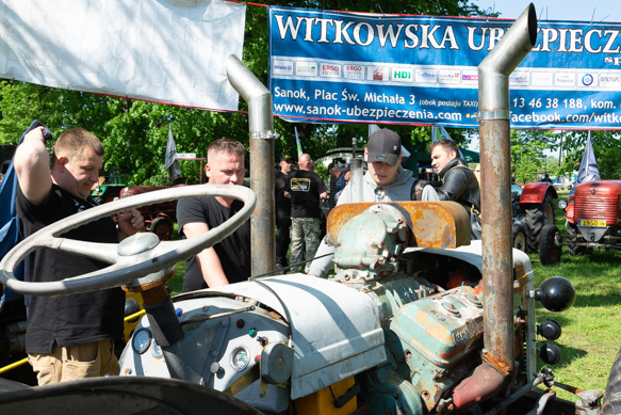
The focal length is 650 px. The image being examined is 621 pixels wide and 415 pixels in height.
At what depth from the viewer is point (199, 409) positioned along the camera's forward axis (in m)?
1.40

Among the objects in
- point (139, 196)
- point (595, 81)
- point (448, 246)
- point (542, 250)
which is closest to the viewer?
point (139, 196)

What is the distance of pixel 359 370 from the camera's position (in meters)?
2.40

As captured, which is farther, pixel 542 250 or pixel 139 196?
pixel 542 250

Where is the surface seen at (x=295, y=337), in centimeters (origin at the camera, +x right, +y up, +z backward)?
(-5, -43, -218)

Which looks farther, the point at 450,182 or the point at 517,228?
the point at 517,228

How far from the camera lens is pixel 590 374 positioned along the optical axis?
5216 mm

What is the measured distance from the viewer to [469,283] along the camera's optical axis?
11.1 ft

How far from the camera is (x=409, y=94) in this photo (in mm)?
6983

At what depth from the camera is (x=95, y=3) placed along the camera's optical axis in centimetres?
508

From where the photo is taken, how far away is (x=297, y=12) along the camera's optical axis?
673 cm

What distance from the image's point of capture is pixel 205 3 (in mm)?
5550

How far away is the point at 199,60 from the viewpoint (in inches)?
214

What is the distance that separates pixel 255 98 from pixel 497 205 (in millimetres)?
1321

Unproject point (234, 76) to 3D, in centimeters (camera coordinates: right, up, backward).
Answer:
(-39, 68, -338)

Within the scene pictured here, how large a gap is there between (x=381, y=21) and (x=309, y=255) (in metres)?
3.61

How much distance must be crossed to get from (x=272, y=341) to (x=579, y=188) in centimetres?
1113

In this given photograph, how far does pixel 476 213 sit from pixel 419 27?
286 centimetres

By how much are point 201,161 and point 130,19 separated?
918cm

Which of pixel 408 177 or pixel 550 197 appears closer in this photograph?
pixel 408 177

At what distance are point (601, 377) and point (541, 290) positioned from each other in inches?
106

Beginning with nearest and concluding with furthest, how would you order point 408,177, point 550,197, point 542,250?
point 408,177 < point 542,250 < point 550,197

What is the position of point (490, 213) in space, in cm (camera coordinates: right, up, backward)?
(72, -3, -258)
